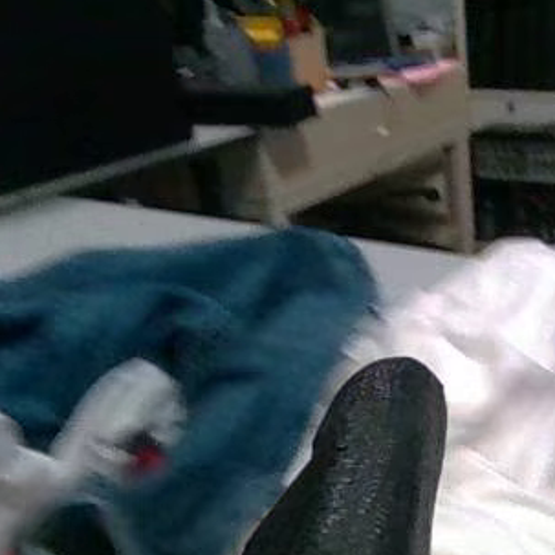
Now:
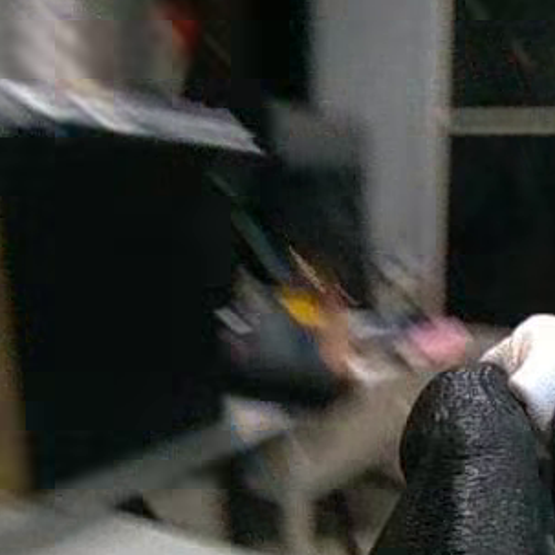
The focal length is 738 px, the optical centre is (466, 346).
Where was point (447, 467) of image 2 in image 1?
on the gripper
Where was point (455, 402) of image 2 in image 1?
on the gripper
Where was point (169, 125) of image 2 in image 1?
out of view
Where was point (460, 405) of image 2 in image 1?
on the gripper
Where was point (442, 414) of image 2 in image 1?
on the gripper
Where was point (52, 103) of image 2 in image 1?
out of view
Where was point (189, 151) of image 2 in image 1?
out of view
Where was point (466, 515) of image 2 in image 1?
on the gripper
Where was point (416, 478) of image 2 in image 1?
on the gripper
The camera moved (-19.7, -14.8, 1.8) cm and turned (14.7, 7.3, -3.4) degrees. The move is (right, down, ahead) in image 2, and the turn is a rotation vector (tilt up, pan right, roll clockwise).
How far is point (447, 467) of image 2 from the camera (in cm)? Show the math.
Same point in image 1: it moves with the camera, so can't triangulate
Depth: about 6.8 cm
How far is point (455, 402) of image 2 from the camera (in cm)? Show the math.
Same point in image 1: it moves with the camera, so can't triangulate
Depth: about 8.0 cm
